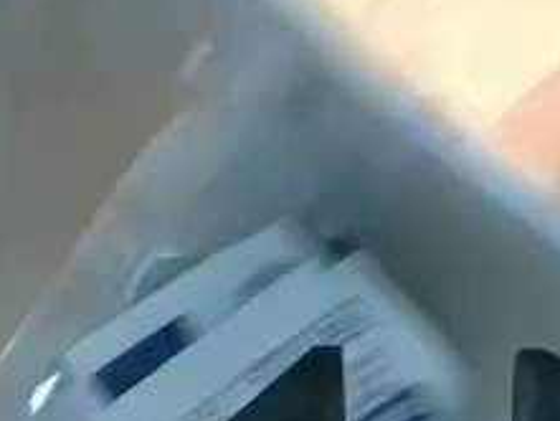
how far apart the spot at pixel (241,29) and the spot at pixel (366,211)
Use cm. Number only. 3.9
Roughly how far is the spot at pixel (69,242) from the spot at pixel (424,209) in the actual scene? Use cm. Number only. 6.4
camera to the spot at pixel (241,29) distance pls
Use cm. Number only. 14.8
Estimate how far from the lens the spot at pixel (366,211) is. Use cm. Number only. 14.4
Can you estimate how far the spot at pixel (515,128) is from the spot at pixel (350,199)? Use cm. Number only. 3.1
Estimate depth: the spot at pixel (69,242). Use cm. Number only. 15.4
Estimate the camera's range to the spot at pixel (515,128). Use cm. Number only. 14.1
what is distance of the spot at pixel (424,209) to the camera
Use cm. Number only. 14.2
